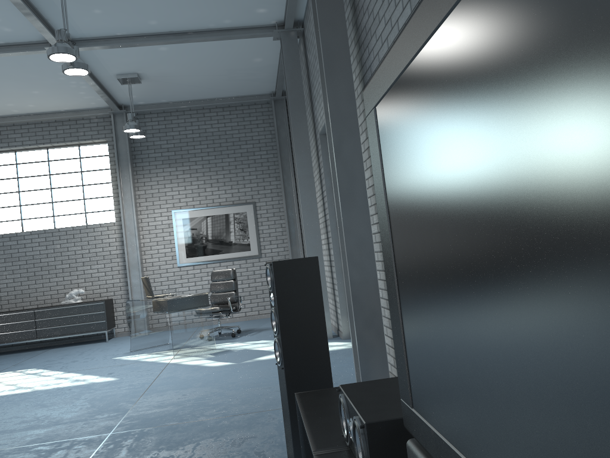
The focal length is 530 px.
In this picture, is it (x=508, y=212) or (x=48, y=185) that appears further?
(x=48, y=185)

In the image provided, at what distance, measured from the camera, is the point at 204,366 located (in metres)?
5.63

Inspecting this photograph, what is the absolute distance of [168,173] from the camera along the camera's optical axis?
948cm

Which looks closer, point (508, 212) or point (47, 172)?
point (508, 212)

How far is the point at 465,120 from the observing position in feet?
2.18

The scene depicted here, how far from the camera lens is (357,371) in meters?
3.89

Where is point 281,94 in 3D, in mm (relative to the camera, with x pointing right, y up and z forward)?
(-412, 2353, 9252)

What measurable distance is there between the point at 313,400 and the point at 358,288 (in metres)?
1.72

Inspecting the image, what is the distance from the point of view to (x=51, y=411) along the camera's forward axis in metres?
4.45

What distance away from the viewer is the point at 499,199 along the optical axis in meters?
0.60

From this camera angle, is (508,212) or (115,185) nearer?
(508,212)

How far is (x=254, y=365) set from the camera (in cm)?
539

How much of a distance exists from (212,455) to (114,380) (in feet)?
9.37

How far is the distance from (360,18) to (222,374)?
3.41 m

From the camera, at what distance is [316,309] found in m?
2.66

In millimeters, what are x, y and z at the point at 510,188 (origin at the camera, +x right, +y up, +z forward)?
(222, 44, 569)

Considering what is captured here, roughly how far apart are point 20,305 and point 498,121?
10050mm

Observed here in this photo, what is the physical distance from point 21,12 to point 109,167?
13.4 feet

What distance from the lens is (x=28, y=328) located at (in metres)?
8.61

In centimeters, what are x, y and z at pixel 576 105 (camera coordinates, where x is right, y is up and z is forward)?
(23, 10, 44)

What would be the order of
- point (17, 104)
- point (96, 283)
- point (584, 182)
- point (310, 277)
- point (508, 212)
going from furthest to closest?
point (96, 283) → point (17, 104) → point (310, 277) → point (508, 212) → point (584, 182)

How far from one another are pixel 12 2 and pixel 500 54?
5994 mm

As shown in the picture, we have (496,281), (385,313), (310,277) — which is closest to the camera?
(496,281)
